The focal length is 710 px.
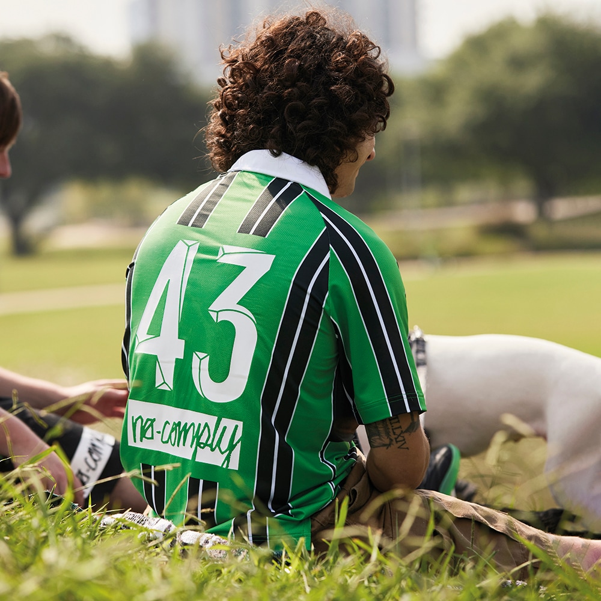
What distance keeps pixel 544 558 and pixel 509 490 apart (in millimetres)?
1411

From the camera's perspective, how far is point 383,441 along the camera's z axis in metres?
1.58

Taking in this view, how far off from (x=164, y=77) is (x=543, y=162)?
22767 mm

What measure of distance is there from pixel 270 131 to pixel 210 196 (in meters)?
0.25

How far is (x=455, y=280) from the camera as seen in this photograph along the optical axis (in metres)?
20.5

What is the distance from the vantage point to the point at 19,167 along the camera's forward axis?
39812 millimetres

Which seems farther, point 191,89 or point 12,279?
point 191,89

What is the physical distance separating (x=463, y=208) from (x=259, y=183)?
186 feet

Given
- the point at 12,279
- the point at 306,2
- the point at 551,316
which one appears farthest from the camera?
the point at 12,279

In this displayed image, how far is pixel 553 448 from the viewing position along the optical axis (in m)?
2.67

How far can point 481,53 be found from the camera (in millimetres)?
44156

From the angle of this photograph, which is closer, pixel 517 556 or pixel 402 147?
pixel 517 556

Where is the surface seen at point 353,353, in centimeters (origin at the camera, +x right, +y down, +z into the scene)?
(12, 11, 154)

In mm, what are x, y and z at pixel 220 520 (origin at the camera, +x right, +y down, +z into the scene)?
(-173, 479, 1542)

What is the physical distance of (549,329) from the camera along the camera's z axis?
34.5ft

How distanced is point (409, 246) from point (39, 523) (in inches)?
1348

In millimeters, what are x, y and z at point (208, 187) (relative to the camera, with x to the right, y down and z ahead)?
(-225, -275, 1729)

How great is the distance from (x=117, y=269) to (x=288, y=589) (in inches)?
1177

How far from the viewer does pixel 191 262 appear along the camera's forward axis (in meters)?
1.60

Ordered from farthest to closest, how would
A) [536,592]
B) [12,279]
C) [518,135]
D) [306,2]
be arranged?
[518,135]
[12,279]
[306,2]
[536,592]

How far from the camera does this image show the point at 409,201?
146 feet

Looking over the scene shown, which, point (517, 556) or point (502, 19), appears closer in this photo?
point (517, 556)

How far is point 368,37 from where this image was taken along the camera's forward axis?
1.91m
